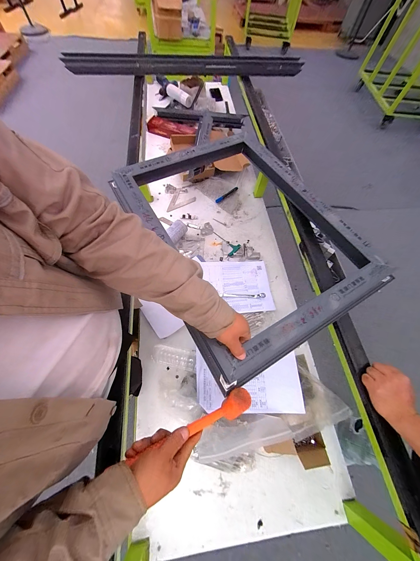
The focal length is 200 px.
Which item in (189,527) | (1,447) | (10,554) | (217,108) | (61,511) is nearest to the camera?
(1,447)

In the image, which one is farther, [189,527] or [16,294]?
[189,527]

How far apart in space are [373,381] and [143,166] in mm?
848

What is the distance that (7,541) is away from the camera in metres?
0.22

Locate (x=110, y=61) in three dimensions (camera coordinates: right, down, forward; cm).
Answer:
(-49.0, -108.1, 99.0)

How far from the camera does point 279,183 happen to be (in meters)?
0.69

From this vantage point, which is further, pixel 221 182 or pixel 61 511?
pixel 221 182

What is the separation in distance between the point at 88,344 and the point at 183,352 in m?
0.42

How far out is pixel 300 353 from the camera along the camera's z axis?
71.2 cm

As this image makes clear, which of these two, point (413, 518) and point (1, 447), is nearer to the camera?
point (1, 447)

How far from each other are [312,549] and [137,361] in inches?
47.79

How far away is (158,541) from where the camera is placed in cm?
49.6

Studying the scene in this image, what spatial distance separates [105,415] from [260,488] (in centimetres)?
51.0

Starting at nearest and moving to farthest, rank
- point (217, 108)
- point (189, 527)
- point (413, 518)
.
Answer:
1. point (413, 518)
2. point (189, 527)
3. point (217, 108)

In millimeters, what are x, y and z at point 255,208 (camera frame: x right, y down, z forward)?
(229, -359, 1000)

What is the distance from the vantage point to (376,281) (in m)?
0.51

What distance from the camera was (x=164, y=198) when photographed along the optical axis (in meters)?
1.00

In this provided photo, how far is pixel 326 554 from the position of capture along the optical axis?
897 mm

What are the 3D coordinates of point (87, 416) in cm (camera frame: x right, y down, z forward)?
(-16.8, 18.6, 27.5)

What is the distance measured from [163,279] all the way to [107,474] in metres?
0.28

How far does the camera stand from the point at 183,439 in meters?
0.34

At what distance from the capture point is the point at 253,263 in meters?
0.83

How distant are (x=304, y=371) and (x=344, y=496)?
0.31m
